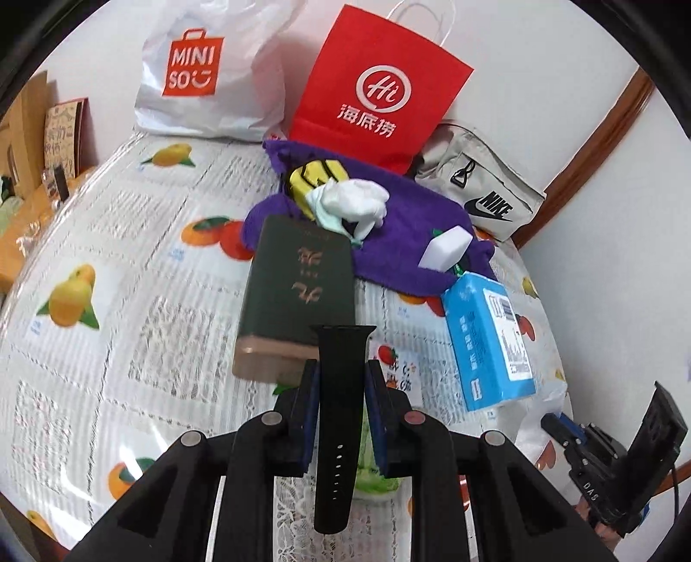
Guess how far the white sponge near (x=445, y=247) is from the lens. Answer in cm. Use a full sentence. The white sponge near (x=445, y=247) is at a depth of 30.2 centimeters.
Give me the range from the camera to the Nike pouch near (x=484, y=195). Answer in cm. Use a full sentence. Along the camera's viewing axis, the Nike pouch near (x=484, y=195) is 45.2 centimeters out.
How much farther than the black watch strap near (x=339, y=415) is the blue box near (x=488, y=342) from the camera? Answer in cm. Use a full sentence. The camera's distance to the blue box near (x=488, y=342) is greater than its distance to the black watch strap near (x=339, y=415) by 13.8 centimeters.
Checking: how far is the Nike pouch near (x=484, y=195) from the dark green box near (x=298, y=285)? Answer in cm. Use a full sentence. Measured point to point, the Nike pouch near (x=484, y=195) and the dark green box near (x=298, y=285) are 46.7 centimeters apart.
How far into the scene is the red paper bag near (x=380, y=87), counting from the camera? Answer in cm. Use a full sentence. As far as I can tell, the red paper bag near (x=380, y=87) is 31.0 centimeters from the camera.
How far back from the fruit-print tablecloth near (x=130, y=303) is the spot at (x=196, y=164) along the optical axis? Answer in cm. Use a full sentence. The distance from the camera to the spot at (x=196, y=164) minus the distance to the fruit-print tablecloth near (x=130, y=303) comes out to 11.3 centimeters.
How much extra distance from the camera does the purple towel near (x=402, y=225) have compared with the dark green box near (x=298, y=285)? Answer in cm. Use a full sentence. From the viewpoint, the purple towel near (x=402, y=225) is farther than the dark green box near (x=298, y=285) by approximately 20.0 centimeters.
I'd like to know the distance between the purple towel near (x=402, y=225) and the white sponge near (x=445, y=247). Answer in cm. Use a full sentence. As the crow flies, the purple towel near (x=402, y=225) to the white sponge near (x=445, y=247) is 9.6 centimeters.
